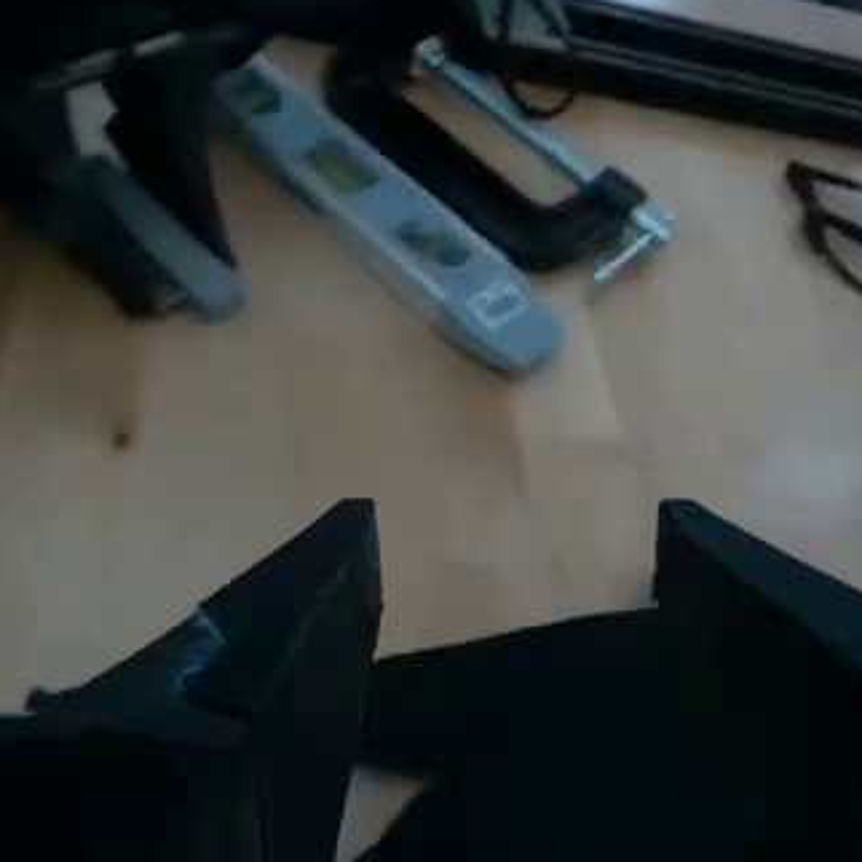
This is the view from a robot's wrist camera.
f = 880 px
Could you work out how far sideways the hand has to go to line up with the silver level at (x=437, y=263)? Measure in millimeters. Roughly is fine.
left: 9 mm

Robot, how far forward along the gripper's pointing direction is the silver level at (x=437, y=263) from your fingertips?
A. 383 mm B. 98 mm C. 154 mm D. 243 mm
D

